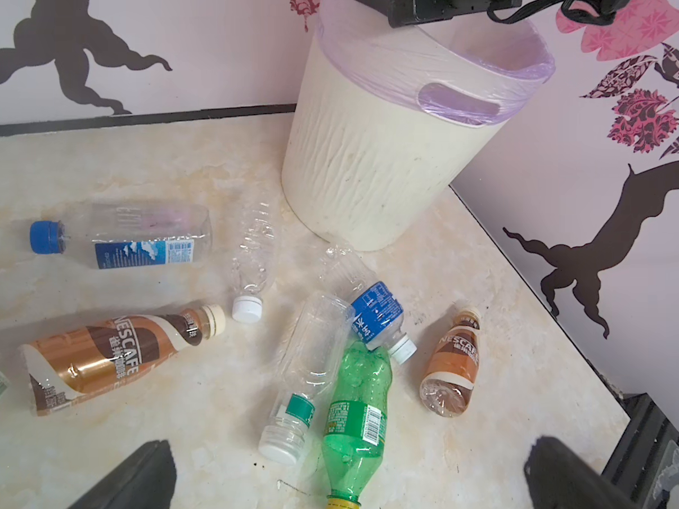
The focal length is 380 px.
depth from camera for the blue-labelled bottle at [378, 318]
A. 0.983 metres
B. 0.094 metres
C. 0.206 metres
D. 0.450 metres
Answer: D
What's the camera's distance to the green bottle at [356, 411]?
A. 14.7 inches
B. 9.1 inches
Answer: A
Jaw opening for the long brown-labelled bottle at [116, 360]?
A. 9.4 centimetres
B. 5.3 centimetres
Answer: B
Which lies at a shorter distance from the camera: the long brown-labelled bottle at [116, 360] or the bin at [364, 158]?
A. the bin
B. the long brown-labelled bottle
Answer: B
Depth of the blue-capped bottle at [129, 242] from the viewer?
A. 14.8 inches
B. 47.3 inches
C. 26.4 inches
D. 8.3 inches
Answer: A
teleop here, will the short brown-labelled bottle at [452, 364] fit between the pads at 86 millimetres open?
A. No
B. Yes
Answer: B
